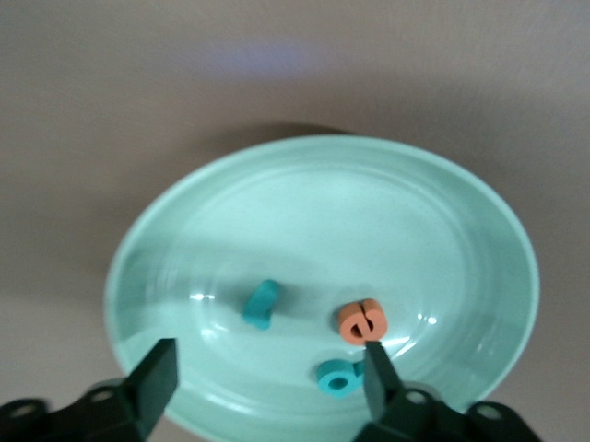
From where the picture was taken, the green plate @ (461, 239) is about 166 millimetres away.
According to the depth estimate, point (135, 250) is 149 millimetres from the camera.
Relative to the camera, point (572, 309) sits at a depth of 200 millimetres.
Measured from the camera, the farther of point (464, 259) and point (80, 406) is point (464, 259).
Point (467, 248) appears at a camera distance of 168 millimetres.
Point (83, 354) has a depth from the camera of 214 millimetres.
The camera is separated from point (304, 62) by 140 millimetres.
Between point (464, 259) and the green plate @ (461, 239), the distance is 12 millimetres.
